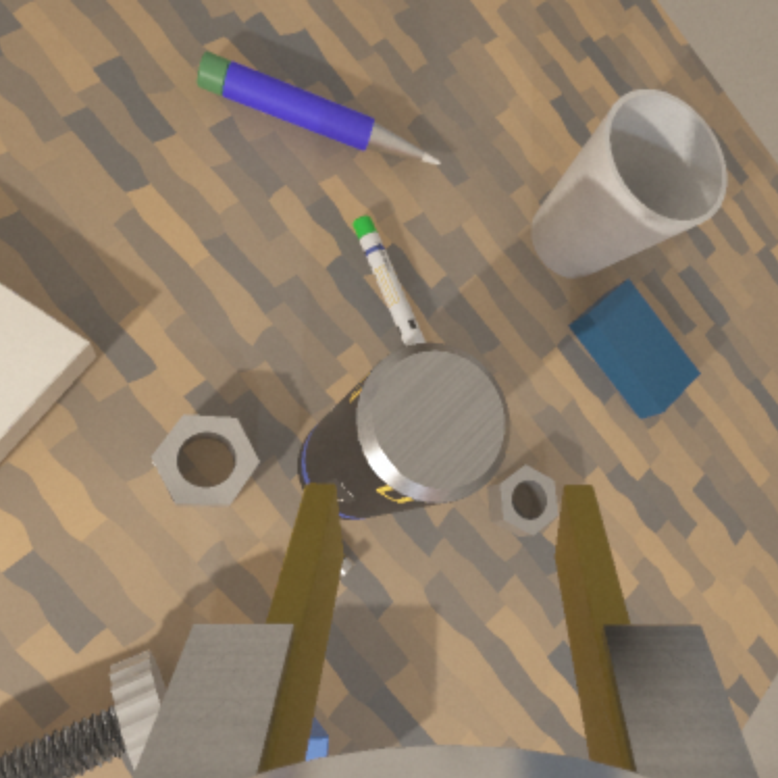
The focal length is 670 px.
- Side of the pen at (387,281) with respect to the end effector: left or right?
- Left, as far as I can tell.
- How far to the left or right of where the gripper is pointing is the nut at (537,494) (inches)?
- That's 2 inches right.
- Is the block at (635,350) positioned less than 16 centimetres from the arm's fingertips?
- No.
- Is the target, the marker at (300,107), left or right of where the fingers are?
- Going by the photo, left.
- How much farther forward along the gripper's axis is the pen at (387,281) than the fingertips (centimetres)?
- That'd be 21 centimetres.
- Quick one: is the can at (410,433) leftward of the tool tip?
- Yes.
